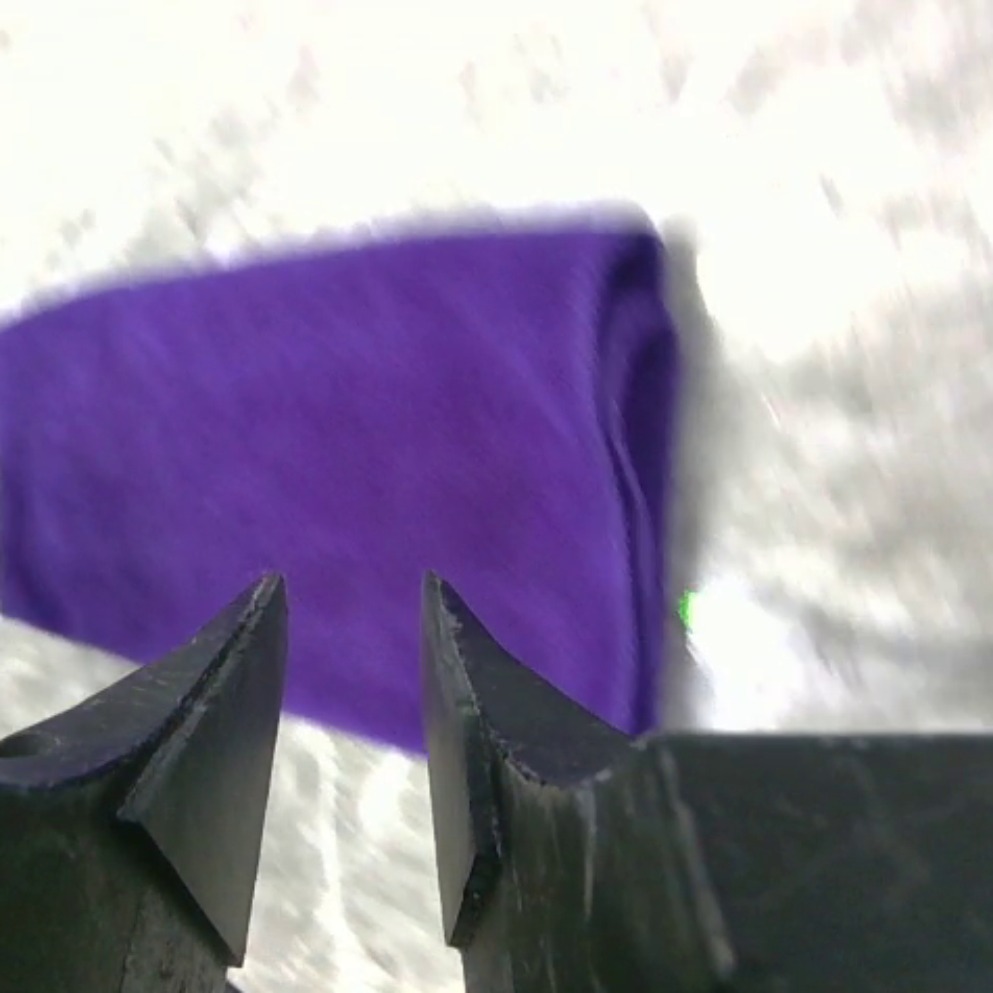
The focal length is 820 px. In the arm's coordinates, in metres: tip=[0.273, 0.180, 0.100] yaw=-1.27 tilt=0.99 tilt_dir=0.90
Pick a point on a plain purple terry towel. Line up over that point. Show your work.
Plain purple terry towel: at (355, 418)
Where the gripper would land: (571, 542)
Offset right in the image ≈ -0.073 m
Offset up in the image ≈ 0.031 m
Image right, in the arm's axes = (cos(yaw), sin(yaw)) = (cos(-1.27), sin(-1.27)) = (0.296, -0.955)
Image up, in the arm's axes = (-sin(yaw), cos(yaw)) = (0.955, 0.296)
Move = offset right · image right + offset up · image up = -0.073 · (0.296, -0.955) + 0.031 · (0.955, 0.296) = (0.008, 0.079) m
Goal = tip + move = (0.273, 0.180) + (0.008, 0.079) = (0.281, 0.259) m
Distance to move = √(0.008² + 0.079²) = 0.079 m
Lined up already (within 0.02 m)? 0.079 ≥ 0.02, so no
